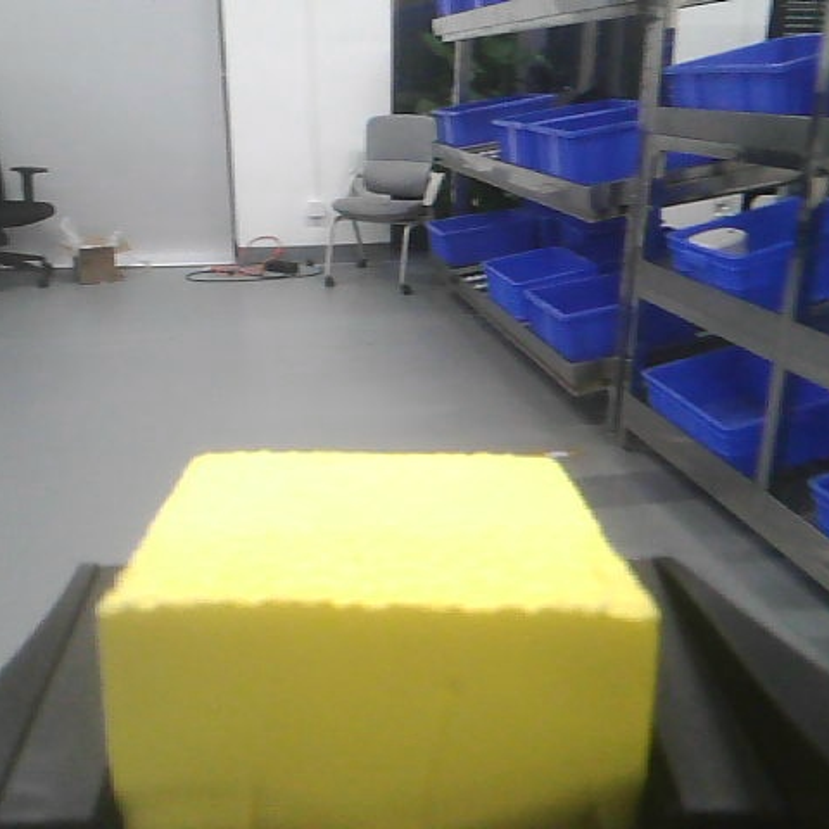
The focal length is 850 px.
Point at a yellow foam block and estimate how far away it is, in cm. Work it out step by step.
Position in the image: (377, 641)
Endpoints: (99, 639), (658, 639)
Size in the image = 658 - 99 = 559 px
Actual size ≈ 4.8 cm
Depth = focal length * actual size / size in the image = 850 * 4.8 / 559 = 7.3 cm
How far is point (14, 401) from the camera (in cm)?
296.1
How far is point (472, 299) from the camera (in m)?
3.556
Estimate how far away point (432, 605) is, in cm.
7.2
